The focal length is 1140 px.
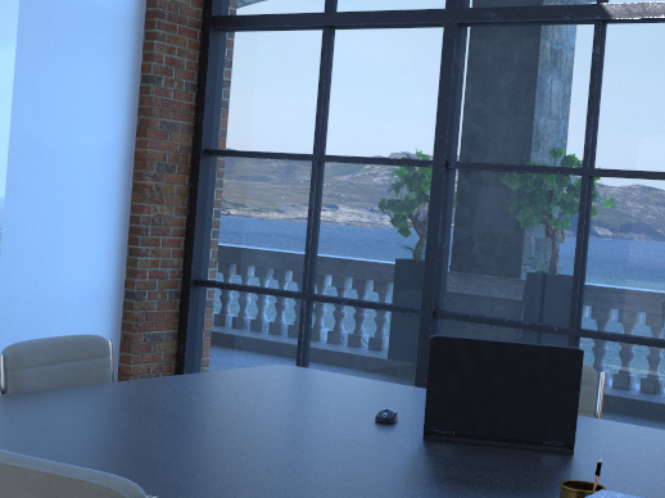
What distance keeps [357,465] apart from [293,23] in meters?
4.66

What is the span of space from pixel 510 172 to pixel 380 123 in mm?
892

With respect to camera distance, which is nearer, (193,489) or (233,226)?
(193,489)

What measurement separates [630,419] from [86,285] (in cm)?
323

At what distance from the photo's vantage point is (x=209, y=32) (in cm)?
723

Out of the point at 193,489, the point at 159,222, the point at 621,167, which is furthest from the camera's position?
the point at 159,222

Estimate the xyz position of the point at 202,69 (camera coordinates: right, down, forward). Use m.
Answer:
(-0.82, -1.14, 7.26)

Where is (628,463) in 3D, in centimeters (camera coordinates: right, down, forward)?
(74, 54, 283)

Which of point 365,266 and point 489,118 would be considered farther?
point 365,266

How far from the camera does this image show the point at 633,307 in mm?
5690

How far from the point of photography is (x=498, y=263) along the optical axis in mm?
6129

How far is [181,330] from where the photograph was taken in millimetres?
7314

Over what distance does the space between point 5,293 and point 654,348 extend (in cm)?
348

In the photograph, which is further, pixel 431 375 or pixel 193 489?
pixel 431 375

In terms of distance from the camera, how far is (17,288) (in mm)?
6394

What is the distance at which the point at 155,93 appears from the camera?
699 centimetres

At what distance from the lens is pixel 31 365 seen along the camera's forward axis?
343 centimetres

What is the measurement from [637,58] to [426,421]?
11.1 feet

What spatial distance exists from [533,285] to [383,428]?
3090 millimetres

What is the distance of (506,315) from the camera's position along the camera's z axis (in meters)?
6.10

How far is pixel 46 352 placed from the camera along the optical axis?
11.5ft

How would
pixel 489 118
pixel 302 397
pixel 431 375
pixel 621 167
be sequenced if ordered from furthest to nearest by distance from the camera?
1. pixel 489 118
2. pixel 621 167
3. pixel 302 397
4. pixel 431 375

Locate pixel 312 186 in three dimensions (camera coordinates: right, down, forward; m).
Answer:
(-0.12, -0.37, 6.80)
